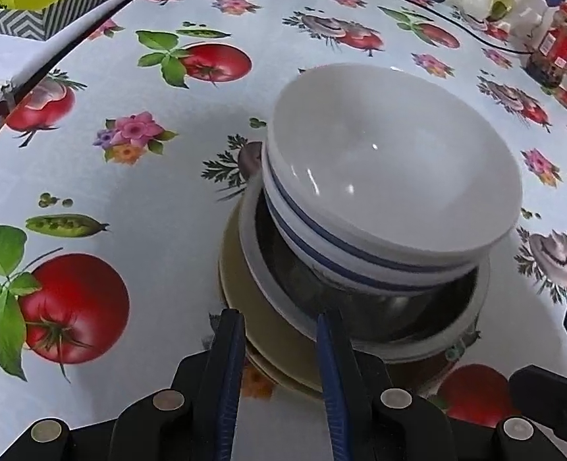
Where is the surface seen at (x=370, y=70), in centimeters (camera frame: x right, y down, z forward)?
(4.3, -7.7, 18.4)

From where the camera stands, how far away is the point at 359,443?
70mm

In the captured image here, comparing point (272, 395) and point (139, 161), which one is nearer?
point (272, 395)

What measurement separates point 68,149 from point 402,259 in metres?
0.243

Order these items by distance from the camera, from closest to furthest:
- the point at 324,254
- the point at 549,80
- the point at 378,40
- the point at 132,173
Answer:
1. the point at 324,254
2. the point at 132,173
3. the point at 378,40
4. the point at 549,80

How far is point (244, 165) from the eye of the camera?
281 millimetres

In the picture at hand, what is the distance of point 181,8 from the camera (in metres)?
0.404

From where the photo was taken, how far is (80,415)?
6.64 inches

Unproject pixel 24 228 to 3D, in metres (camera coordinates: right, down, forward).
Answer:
(-0.163, 0.000, 0.219)

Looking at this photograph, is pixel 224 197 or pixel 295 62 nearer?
pixel 224 197

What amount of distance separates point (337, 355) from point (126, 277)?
0.160 meters

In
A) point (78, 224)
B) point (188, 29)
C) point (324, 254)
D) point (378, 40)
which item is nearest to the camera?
point (324, 254)

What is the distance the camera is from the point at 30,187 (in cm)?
23.6

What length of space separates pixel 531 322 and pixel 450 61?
0.352 meters

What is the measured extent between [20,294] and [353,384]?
20.0 centimetres

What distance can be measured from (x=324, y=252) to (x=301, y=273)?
0.030 meters

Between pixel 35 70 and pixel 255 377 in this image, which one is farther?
pixel 35 70

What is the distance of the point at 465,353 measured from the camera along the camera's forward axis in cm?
22.9

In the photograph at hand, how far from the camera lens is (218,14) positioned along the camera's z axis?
40.6cm

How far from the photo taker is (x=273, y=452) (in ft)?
0.588

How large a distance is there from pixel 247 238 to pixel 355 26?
391 mm

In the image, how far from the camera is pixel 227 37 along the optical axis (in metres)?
0.378

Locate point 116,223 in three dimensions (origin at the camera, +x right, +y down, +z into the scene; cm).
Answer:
(-10.3, -0.4, 23.5)
